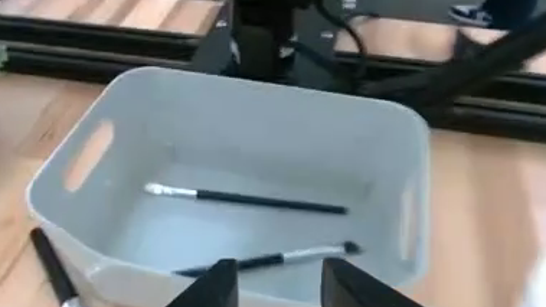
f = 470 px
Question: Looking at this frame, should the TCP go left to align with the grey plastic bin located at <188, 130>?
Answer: yes

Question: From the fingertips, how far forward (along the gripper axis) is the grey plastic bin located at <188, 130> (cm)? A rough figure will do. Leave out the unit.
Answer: 24

